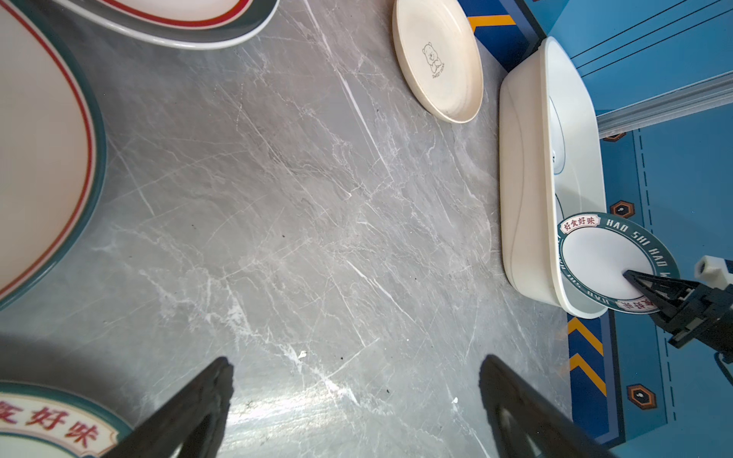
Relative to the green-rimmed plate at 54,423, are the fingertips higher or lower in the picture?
higher

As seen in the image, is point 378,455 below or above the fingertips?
below

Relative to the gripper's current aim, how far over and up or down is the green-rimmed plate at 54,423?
left 15.6 cm, down 5.9 cm

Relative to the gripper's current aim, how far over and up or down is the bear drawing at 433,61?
right 12.1 cm, up 12.1 cm

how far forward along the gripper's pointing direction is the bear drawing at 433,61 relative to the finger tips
~38.6 cm

